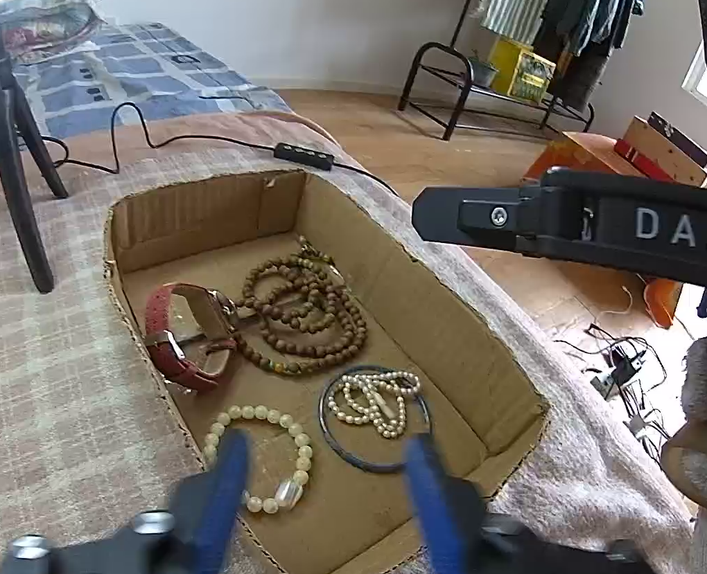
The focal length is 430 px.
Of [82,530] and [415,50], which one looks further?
[415,50]

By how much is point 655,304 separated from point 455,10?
5.612ft

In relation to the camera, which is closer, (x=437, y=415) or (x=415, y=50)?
(x=437, y=415)

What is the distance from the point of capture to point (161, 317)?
0.661 ft

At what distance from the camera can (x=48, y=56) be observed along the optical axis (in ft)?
2.354

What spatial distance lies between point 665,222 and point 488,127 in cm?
232.5

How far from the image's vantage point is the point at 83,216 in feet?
1.050

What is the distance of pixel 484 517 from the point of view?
7.8cm

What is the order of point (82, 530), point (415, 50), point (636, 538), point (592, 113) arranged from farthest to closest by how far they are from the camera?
point (592, 113) > point (415, 50) > point (636, 538) > point (82, 530)

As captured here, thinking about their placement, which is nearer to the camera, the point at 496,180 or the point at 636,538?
the point at 636,538

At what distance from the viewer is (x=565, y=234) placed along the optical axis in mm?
83

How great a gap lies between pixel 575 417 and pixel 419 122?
174.7 centimetres

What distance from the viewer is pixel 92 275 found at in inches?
10.87

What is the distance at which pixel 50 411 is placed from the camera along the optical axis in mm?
191

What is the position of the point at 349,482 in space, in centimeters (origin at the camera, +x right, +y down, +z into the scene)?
(-0.1, 10.4, 21.1)

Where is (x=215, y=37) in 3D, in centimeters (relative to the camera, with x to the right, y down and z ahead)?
(-51.1, -99.0, 139.6)

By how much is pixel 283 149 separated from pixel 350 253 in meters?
0.217

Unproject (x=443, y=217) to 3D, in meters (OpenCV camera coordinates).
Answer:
(0.030, -0.024, 0.139)

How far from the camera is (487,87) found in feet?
6.006

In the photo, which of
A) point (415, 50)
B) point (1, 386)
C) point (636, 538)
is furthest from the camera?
point (415, 50)

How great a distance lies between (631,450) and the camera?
0.967 feet

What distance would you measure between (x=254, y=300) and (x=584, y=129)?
3.041 m

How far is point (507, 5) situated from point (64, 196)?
76.23 inches
